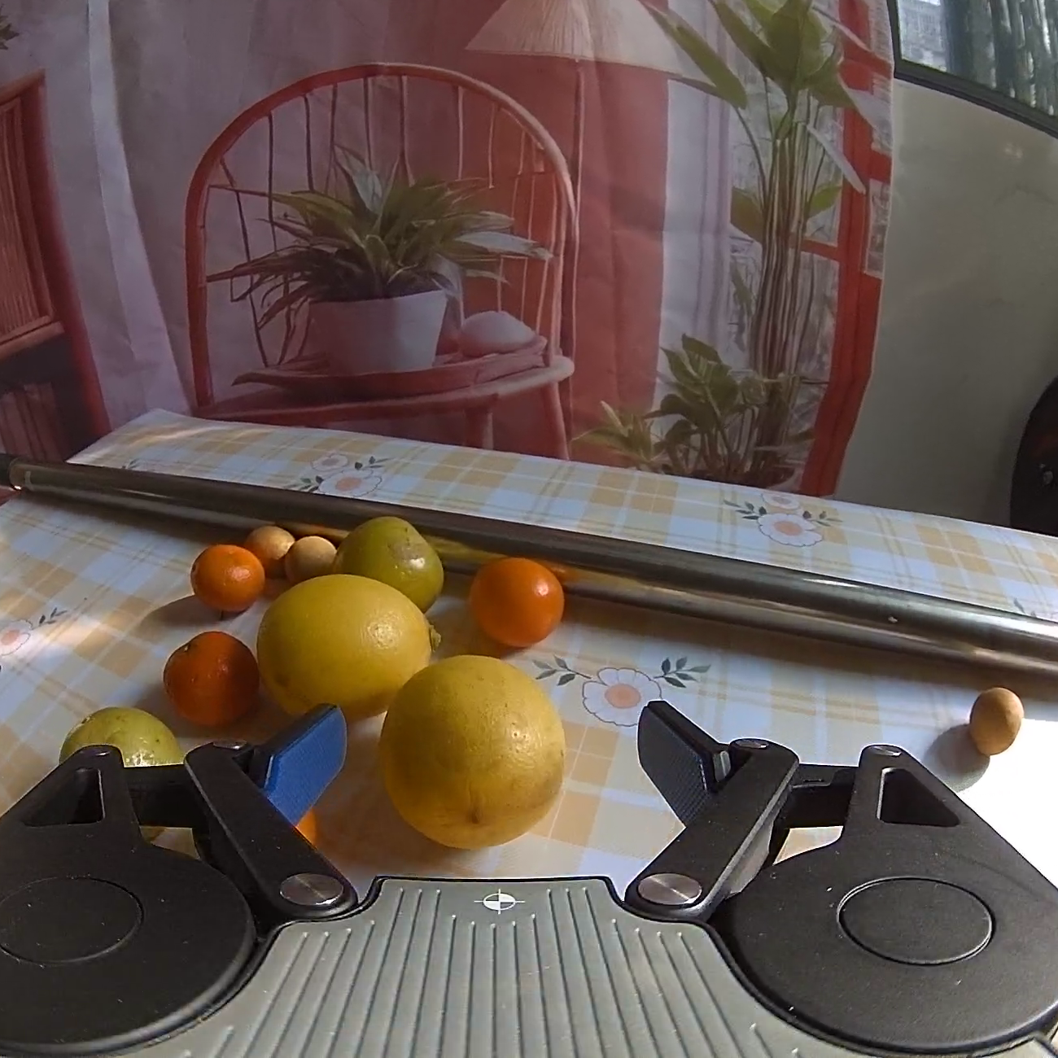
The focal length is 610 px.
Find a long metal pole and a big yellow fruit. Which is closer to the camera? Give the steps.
Long metal pole: pixel (744, 592), depth ≈ 24.0 cm
Big yellow fruit: pixel (472, 740), depth ≈ 15.7 cm
Compare the depths: 15.7 < 24.0
Closer: big yellow fruit
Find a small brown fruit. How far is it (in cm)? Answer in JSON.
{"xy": [997, 710], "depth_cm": 17.1}
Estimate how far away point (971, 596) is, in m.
0.260
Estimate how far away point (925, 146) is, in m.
0.735
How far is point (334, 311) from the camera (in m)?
0.570
